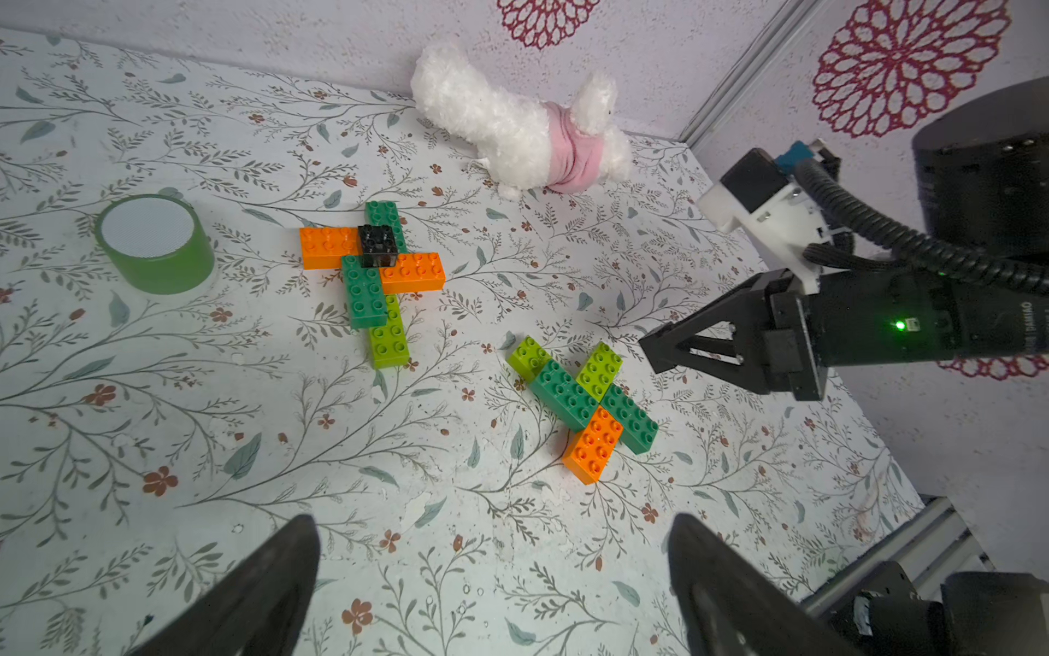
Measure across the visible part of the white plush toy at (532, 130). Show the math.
Physical span ≈ 29.0 cm
Edge pixels: (416, 103), (630, 153)
Apparent span = √((630 − 416)² + (153 − 103)²) = 220 px
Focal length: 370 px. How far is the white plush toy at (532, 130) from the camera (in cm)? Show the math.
Distance from the camera = focal length × physical span ÷ apparent span = 370 × 29.0 ÷ 220 = 48.8 cm
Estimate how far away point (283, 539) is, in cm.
8.2
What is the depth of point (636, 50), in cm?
62.8
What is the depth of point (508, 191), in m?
0.505
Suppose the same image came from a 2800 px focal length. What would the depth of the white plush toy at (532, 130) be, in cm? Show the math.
Distance from the camera = focal length × physical span ÷ apparent span = 2800 × 29.0 ÷ 220 = 369.1 cm
